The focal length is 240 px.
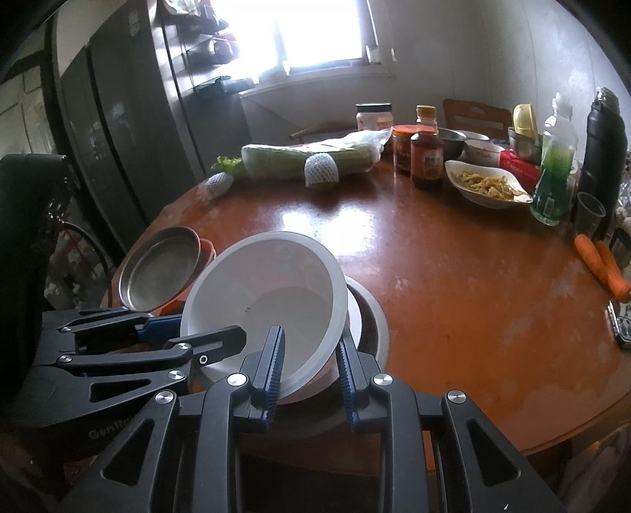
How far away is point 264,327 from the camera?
0.177 meters

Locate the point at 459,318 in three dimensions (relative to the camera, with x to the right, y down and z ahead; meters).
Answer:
(0.142, 0.046, 0.200)

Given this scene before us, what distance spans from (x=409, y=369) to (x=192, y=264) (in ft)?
0.887

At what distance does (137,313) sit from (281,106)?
4.849 ft

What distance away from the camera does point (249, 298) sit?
18.3 cm

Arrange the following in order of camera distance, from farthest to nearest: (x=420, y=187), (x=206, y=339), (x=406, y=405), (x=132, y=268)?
(x=420, y=187) → (x=132, y=268) → (x=206, y=339) → (x=406, y=405)

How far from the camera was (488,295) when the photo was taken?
8.24 inches

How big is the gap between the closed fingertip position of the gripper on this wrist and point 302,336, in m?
0.036

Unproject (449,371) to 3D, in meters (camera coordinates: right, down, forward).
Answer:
(0.115, 0.083, 0.166)

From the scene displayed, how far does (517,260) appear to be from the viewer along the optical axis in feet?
0.763

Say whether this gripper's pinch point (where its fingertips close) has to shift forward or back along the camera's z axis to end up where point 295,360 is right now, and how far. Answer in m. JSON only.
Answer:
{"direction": "forward", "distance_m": 0.024}

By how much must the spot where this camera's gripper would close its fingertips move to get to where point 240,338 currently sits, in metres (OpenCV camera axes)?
(-0.045, 0.005, 0.012)

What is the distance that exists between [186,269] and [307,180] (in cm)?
25.6

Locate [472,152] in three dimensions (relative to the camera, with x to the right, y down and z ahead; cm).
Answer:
(37.4, -27.4, 42.7)

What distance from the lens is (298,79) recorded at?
109.0cm

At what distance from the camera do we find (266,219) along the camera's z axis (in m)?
0.391

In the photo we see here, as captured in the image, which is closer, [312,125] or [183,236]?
[183,236]

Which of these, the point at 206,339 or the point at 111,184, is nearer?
the point at 206,339

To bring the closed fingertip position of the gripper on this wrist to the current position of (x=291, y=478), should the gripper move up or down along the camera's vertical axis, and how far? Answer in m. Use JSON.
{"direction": "down", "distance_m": 0.114}

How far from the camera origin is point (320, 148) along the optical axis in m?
0.436

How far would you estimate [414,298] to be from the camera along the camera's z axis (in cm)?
22.9

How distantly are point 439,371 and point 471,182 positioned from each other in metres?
0.362

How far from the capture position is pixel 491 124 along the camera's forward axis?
2.781ft

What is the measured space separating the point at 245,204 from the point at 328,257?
14.44 inches

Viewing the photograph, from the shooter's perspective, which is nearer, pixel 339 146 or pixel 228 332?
pixel 228 332

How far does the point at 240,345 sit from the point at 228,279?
52 millimetres

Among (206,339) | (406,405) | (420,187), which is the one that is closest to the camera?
(406,405)
